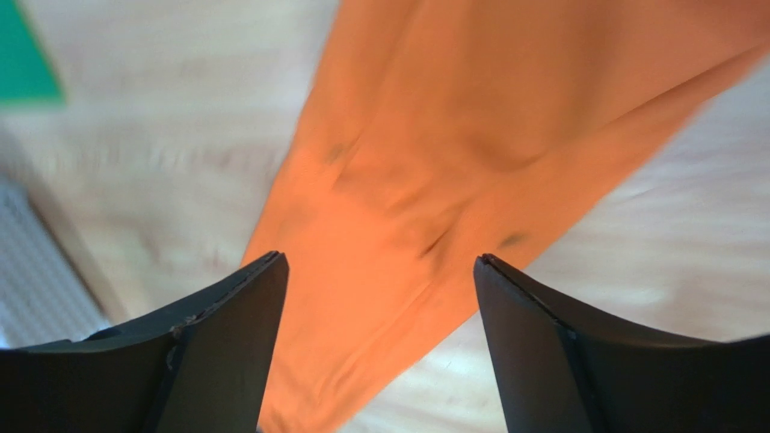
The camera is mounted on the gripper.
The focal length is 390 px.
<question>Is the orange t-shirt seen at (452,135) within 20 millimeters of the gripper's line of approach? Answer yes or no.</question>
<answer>No.</answer>
